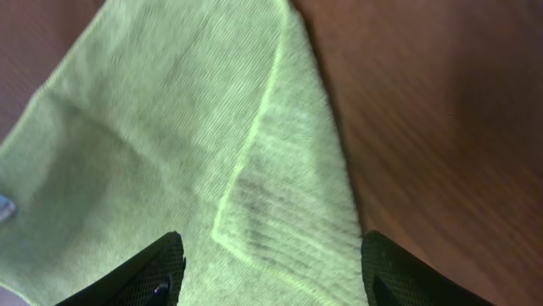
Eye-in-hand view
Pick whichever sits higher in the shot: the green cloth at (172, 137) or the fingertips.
the green cloth at (172, 137)
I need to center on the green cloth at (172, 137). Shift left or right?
left
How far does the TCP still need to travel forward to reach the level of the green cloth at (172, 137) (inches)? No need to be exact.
5in
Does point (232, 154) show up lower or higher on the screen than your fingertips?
higher
